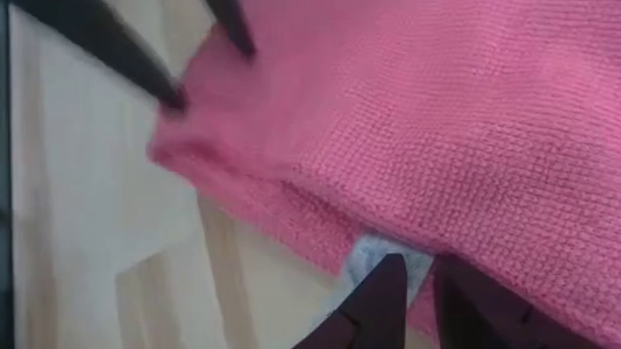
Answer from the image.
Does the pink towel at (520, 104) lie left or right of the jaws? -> right
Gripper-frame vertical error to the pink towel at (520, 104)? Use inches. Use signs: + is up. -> 1.5
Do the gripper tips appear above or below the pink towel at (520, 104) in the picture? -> below
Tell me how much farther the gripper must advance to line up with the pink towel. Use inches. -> 0.3
